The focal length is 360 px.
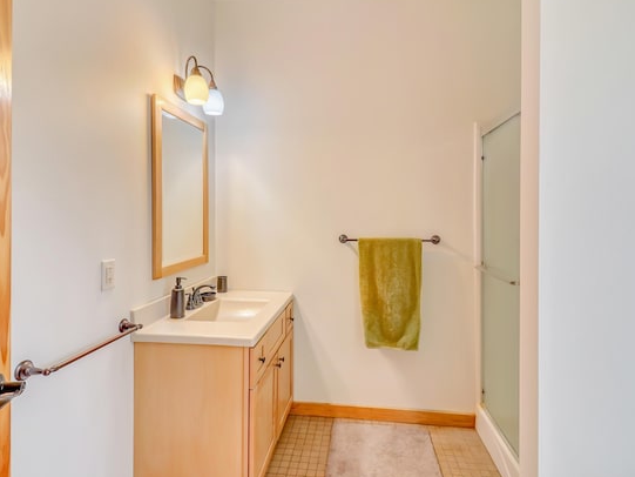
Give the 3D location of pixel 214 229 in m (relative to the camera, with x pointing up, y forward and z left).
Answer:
(0.06, 2.42, 0.69)

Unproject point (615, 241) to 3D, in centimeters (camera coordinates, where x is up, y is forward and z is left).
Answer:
(-1, 112, -93)

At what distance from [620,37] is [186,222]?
198cm

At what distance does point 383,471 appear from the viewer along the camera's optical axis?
1.88 meters

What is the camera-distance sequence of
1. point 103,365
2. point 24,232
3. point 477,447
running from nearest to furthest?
1. point 24,232
2. point 103,365
3. point 477,447

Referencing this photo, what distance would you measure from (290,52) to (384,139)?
836 millimetres

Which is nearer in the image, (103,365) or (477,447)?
(103,365)

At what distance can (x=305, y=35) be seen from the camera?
2.34m

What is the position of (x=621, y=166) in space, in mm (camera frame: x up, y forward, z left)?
(224, 1112, -945)

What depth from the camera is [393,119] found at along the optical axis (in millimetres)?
2290

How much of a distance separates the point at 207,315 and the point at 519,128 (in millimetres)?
1874

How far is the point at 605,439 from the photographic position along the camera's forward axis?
3.73 ft

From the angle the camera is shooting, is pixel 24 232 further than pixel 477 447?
No

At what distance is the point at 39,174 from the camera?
112 centimetres

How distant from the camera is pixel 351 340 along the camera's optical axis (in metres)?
2.38

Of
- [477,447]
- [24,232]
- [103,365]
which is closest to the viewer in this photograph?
[24,232]

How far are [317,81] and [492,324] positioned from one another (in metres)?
1.84

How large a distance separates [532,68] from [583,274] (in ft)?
2.22

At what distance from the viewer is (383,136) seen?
2.30 m

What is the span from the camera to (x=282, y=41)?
2.35m

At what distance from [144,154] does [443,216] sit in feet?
5.62

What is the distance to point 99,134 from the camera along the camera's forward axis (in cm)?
136
